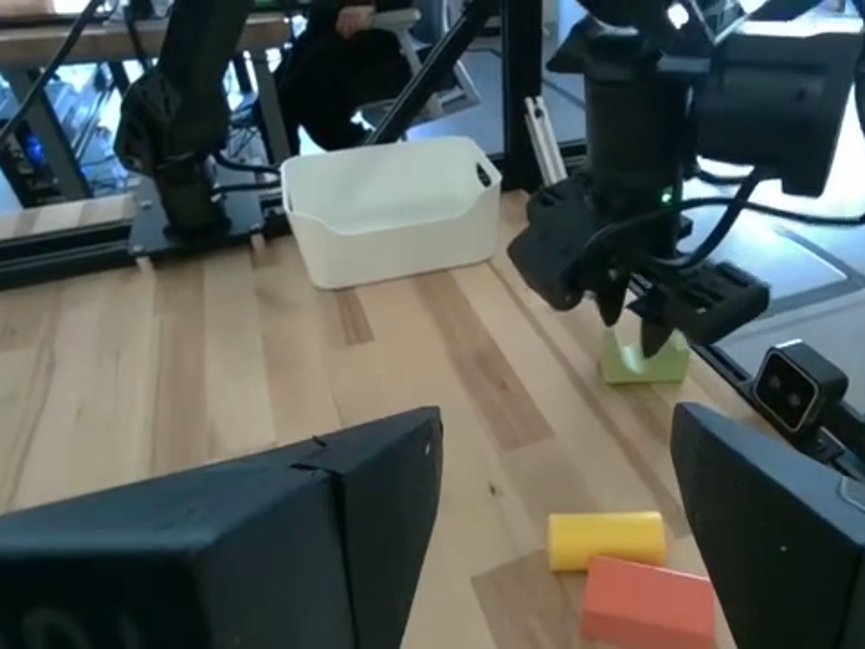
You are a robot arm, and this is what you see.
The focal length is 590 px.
The fingertips would draw level with the yellow block at (608, 534) after a forward move of 6.3 inches.
The axial distance from the jaws to the red block at (647, 595) is 4.8 inches.
I need to move sideways to line up with the yellow block at (608, 534), and the move is 1.7 inches to the right.
Lining up the fingers on the red block at (647, 595) means moving them 2.3 inches to the right and 6.3 inches down.
Seen from the wrist camera, the yellow block at (608, 534) sits off the gripper axis vertically, at 6.0 inches down.
